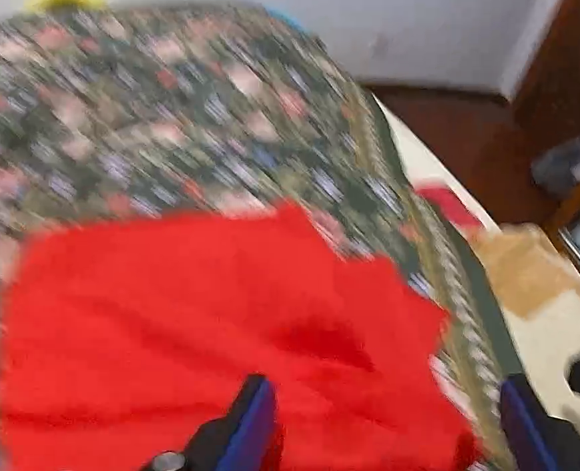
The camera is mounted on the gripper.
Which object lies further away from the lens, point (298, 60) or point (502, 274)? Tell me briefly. Point (298, 60) is deeper.
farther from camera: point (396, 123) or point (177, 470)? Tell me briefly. I think point (396, 123).
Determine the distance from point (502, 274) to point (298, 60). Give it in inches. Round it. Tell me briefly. I'd say 17 in.
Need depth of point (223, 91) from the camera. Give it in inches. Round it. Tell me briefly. Estimated at 19 in.
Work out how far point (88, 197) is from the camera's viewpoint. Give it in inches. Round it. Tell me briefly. About 13 in.
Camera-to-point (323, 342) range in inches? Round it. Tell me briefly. Close to 8 in.
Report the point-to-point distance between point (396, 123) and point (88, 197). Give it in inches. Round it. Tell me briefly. The distance is about 18 in.
